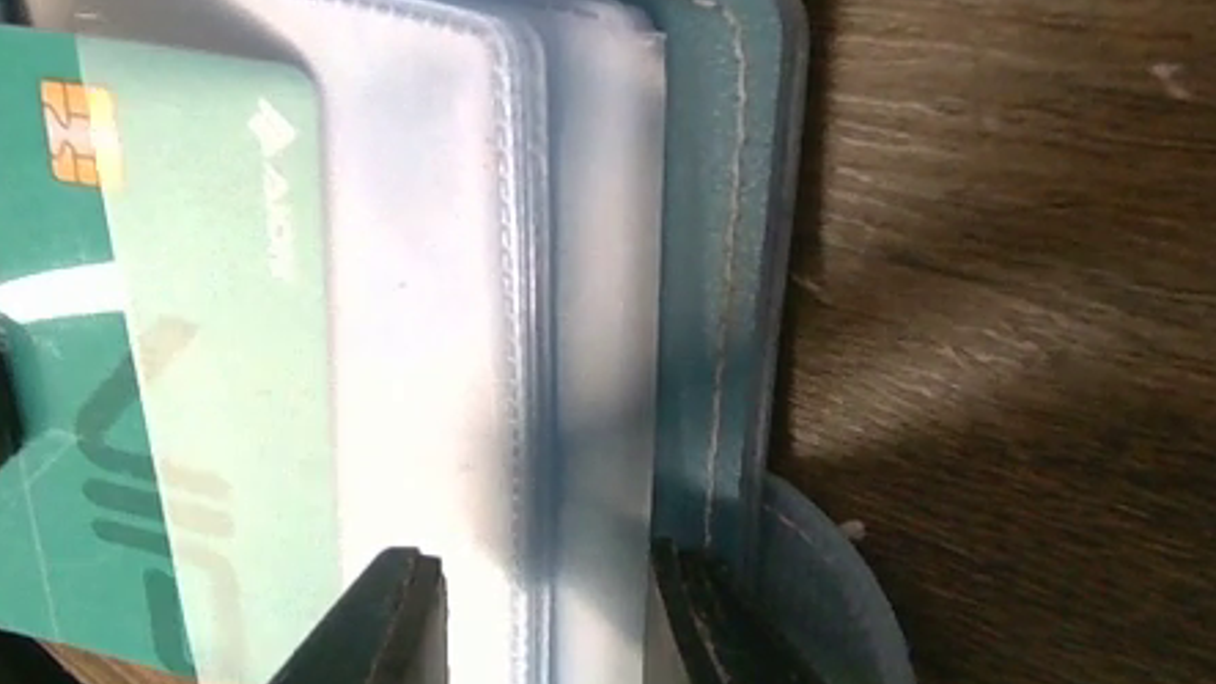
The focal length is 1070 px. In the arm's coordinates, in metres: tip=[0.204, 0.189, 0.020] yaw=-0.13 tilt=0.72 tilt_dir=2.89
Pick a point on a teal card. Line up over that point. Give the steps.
Teal card: pixel (138, 361)
Where the gripper would land: (552, 608)
Error right in the picture ≈ -0.051 m
Error up in the picture ≈ 0.011 m
Picture right, in the arm's axes = (cos(yaw), sin(yaw)) = (cos(-0.13), sin(-0.13)) = (0.992, -0.130)
Picture up, in the arm's axes = (-sin(yaw), cos(yaw)) = (0.130, 0.992)
Move = error right × picture right + error up × picture up = -0.051 × (0.992, -0.130) + 0.011 × (0.130, 0.992) = (-0.049, 0.018) m
Target = tip + move = (0.204, 0.189) + (-0.049, 0.018) = (0.155, 0.207) m
Length of the move = √((-0.049)² + 0.018²) = 0.052 m
Lined up before the move (within 0.02 m)? 0.052 ≥ 0.02, so no
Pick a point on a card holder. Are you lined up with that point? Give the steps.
Card holder: pixel (750, 199)
Where the gripper would land: (552, 608)
Error right in the picture ≈ 0.013 m
Error up in the picture ≈ 0.040 m
Picture right, in the arm's axes = (cos(yaw), sin(yaw)) = (cos(-0.13), sin(-0.13)) = (0.992, -0.130)
Picture up, in the arm's axes = (-sin(yaw), cos(yaw)) = (0.130, 0.992)
Move = error right × picture right + error up × picture up = 0.013 × (0.992, -0.130) + 0.040 × (0.130, 0.992) = (0.018, 0.038) m
Target = tip + move = (0.204, 0.189) + (0.018, 0.038) = (0.222, 0.227) m
Length of the move = √(0.018² + 0.038²) = 0.042 m
Lined up (within 0.02 m)? 0.042 ≥ 0.02, so no
